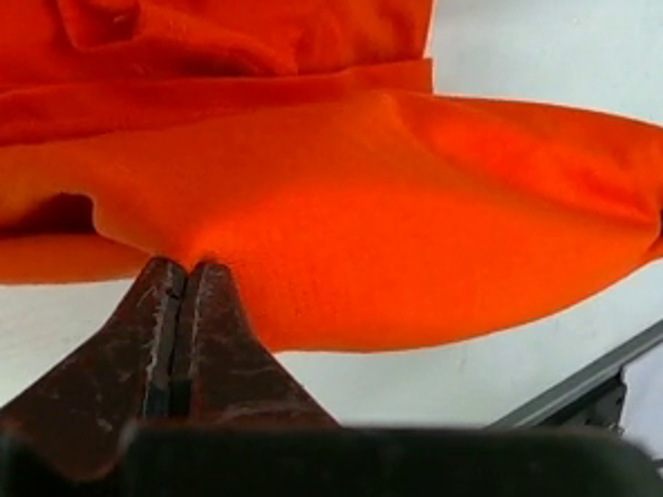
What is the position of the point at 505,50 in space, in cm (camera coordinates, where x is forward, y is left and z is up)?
(42.4, -8.1, 9.5)

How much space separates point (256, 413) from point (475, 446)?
0.052 metres

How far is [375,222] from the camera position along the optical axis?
0.616 feet

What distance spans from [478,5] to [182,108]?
0.577ft

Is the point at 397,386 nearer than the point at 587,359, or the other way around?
the point at 397,386

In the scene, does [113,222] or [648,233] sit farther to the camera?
[648,233]

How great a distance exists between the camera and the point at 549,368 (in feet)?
1.933

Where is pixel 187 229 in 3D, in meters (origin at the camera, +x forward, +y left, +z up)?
(0.155, 0.026, 0.003)

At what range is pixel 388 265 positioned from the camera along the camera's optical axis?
191 millimetres

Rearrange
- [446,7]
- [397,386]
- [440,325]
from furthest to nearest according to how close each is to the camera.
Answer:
[397,386], [446,7], [440,325]

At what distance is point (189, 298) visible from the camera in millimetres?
124

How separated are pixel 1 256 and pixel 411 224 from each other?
107 mm

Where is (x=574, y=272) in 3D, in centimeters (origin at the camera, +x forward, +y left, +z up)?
(24.4, -6.4, -0.6)

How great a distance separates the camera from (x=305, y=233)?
174mm

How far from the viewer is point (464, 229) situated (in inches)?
8.18

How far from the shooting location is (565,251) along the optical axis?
0.781 feet

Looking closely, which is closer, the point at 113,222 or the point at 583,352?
the point at 113,222

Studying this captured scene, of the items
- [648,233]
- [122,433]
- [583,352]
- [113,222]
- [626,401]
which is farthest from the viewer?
[626,401]

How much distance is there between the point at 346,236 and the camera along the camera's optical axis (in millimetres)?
182

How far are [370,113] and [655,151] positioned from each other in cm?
10.5

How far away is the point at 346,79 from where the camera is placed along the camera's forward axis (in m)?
0.328

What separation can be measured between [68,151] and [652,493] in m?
0.182

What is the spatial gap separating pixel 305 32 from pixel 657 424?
1.850 feet
